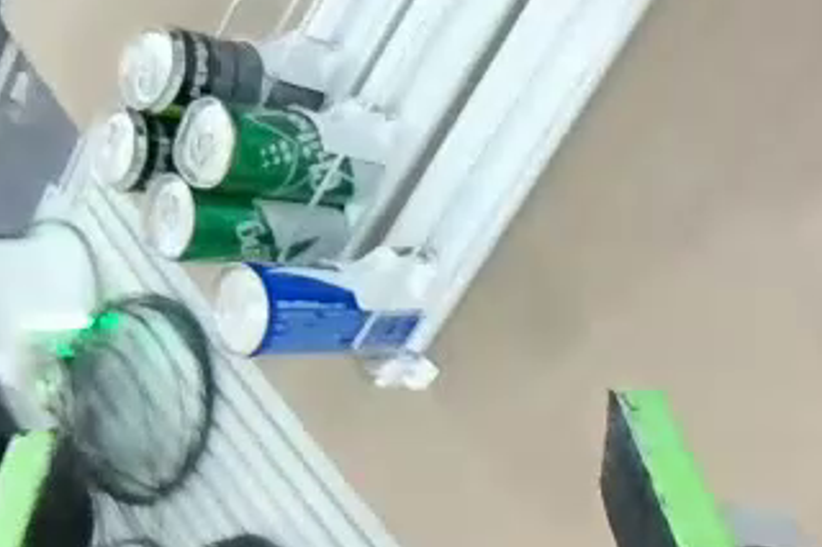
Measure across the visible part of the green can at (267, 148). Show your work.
Actual span ≈ 4.9 cm
Opposite edges: (261, 195), (273, 111)
Span in pixels = √((273 - 261)² + (195 - 111)²) = 85 px
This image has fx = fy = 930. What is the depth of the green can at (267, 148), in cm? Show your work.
Depth = focal length · actual span / span in pixels = 930 · 4.9 / 85 = 53.6 cm
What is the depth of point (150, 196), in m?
0.548
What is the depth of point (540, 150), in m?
0.535
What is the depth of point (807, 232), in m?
0.439
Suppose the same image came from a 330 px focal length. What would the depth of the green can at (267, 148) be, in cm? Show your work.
Depth = focal length · actual span / span in pixels = 330 · 4.9 / 85 = 19.0 cm
